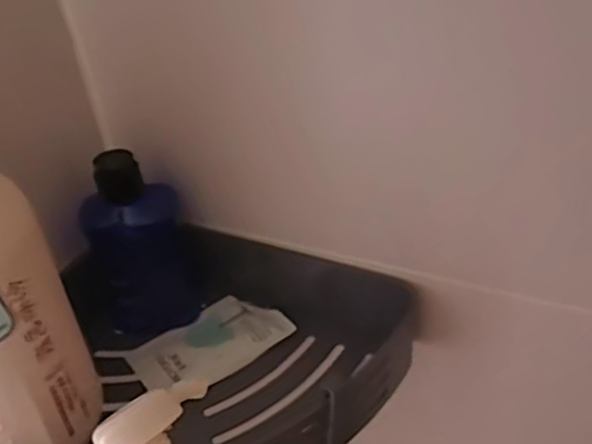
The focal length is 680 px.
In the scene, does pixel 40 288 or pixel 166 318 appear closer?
pixel 40 288

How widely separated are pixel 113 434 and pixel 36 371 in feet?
0.394

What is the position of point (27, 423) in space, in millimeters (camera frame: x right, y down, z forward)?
(-131, 98, 335)

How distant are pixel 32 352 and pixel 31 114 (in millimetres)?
208

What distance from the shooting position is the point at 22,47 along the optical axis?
1.505 feet

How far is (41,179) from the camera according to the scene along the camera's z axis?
0.484m

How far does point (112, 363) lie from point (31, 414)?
0.114 metres

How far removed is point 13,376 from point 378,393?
20.1 cm

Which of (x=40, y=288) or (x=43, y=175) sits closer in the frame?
(x=40, y=288)

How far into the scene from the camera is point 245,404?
0.428 meters

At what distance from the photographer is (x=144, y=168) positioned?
0.452 m

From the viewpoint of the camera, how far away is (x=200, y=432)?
0.409 metres

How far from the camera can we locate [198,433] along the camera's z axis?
407 mm

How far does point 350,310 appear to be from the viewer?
459 mm

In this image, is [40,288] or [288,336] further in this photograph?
[288,336]

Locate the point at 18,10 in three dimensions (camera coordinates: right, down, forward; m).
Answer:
(-0.182, -0.139, 0.454)

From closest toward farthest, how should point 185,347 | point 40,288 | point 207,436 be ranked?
point 40,288 → point 207,436 → point 185,347

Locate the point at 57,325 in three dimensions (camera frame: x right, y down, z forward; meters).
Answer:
(-0.118, 0.051, 0.340)

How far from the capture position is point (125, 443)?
0.743ft

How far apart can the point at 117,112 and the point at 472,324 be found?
264 millimetres

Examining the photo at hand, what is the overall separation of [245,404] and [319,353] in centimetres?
6.0

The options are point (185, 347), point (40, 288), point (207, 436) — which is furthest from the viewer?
point (185, 347)

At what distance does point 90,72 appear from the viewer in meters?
0.430
